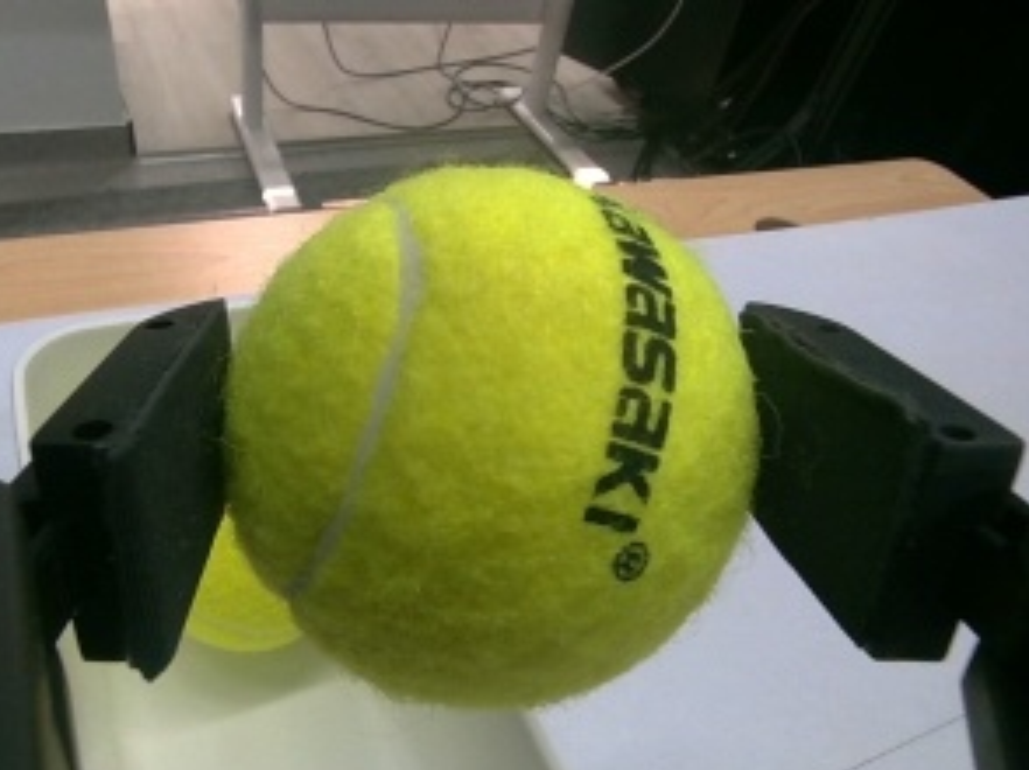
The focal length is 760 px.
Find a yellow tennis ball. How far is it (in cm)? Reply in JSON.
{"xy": [239, 621], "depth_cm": 23.6}
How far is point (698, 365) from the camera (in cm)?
7.1
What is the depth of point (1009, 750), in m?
0.067
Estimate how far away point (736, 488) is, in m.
0.076
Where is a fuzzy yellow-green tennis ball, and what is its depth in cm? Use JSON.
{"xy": [491, 425], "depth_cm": 6.5}
